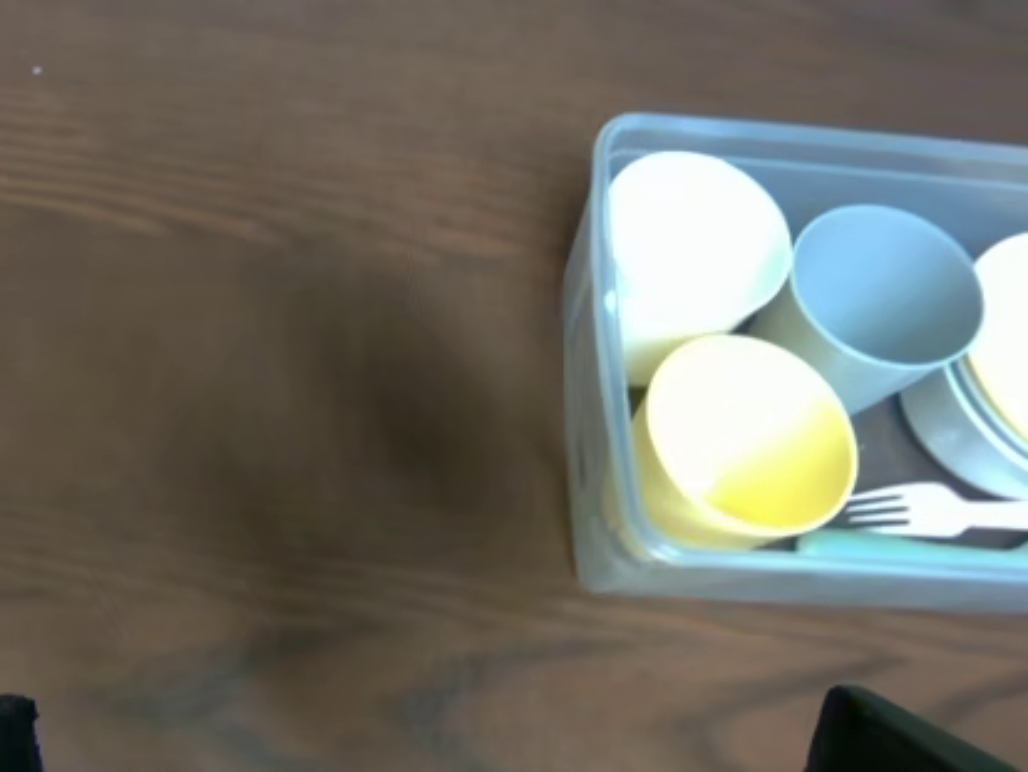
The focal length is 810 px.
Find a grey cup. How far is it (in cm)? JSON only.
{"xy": [877, 311], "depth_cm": 34.6}
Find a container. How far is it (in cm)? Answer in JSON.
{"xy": [991, 194], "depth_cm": 34.8}
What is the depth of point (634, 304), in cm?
30.4
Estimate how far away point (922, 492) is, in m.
0.363
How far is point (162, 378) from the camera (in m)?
0.366
